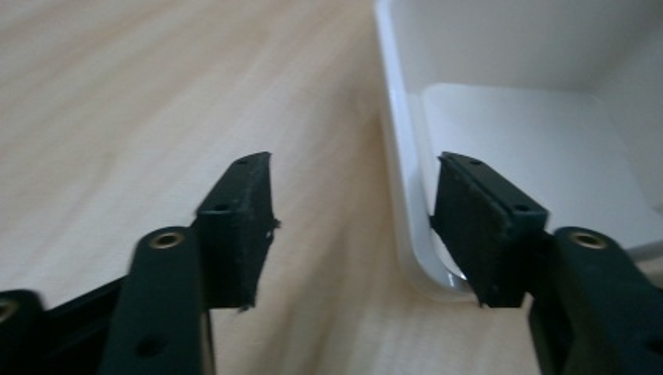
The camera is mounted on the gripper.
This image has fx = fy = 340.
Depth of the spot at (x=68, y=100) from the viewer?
The spot at (x=68, y=100) has a depth from the camera of 16.8 centimetres.

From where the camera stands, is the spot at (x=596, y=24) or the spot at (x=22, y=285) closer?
Of the spot at (x=596, y=24) and the spot at (x=22, y=285), nearest the camera position is the spot at (x=22, y=285).

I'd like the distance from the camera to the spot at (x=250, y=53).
Relative to the camera, the spot at (x=250, y=53) sits at a depth of 20.0 centimetres.

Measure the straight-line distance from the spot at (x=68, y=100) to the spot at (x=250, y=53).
The distance separating the spot at (x=68, y=100) and the spot at (x=250, y=53) is roughly 9.7 centimetres.

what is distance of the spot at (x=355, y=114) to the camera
From the lens, the spot at (x=355, y=114) is about 18.8 centimetres away.

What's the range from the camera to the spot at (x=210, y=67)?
Looking through the camera, the spot at (x=210, y=67) is about 19.1 centimetres away.

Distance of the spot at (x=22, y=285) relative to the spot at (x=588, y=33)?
The spot at (x=22, y=285) lies at a distance from the spot at (x=588, y=33) of about 29.4 centimetres.

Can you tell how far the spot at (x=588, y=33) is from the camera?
The spot at (x=588, y=33) appears at a camera distance of 18.6 centimetres.

